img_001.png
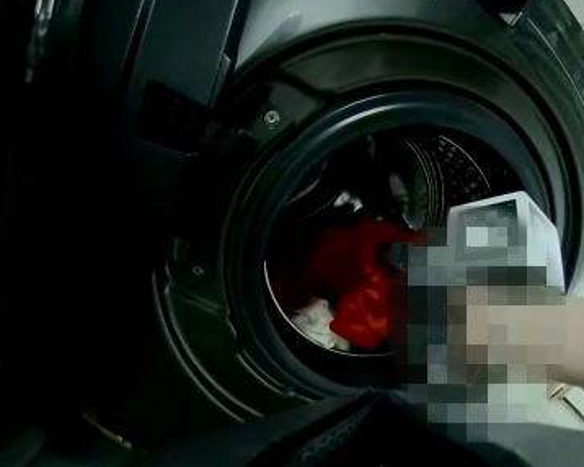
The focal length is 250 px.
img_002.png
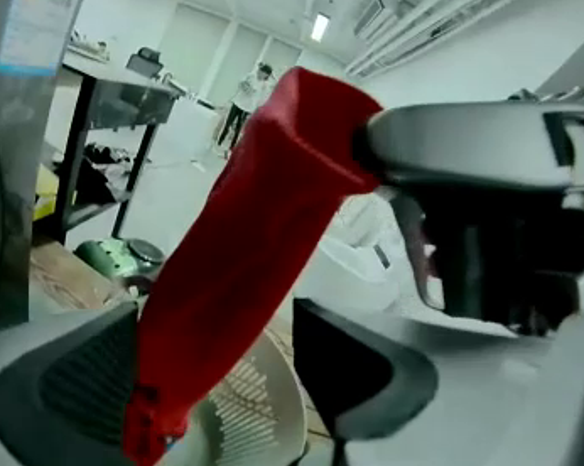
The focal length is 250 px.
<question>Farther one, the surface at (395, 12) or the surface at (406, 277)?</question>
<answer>The surface at (395, 12).</answer>
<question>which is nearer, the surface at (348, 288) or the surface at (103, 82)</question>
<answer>The surface at (103, 82).</answer>
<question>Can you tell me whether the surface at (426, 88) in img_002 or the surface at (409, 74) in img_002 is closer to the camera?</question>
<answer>The surface at (426, 88) in img_002.</answer>
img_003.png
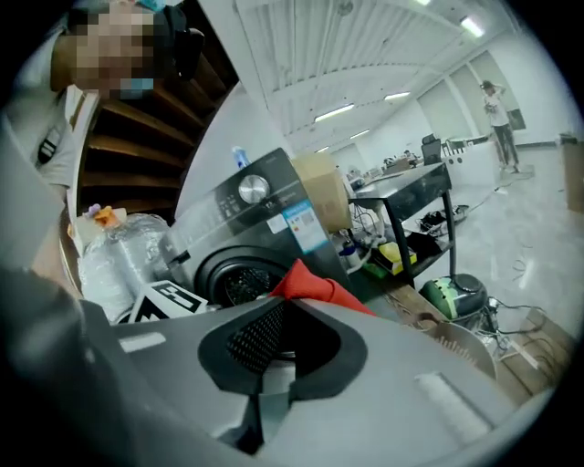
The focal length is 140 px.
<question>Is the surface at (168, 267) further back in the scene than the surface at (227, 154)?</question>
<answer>No.</answer>
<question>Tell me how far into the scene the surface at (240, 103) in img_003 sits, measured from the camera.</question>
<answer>Roughly 128.5 cm.</answer>
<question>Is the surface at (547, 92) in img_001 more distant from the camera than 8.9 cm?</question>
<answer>Yes.</answer>
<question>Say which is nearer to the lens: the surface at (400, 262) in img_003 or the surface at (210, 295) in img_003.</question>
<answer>The surface at (210, 295) in img_003.</answer>
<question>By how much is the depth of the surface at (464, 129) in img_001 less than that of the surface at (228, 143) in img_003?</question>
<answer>120.1 cm.</answer>
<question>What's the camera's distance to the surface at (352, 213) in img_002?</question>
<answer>Roughly 229.5 cm.</answer>
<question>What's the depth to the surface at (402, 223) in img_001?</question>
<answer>Roughly 62.9 cm.</answer>
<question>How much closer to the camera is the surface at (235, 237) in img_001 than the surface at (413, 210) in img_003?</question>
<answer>31.0 cm.</answer>
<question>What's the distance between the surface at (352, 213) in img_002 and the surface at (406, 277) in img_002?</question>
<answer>Roughly 87.7 cm.</answer>
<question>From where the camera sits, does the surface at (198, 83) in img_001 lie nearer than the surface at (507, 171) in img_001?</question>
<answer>Yes.</answer>
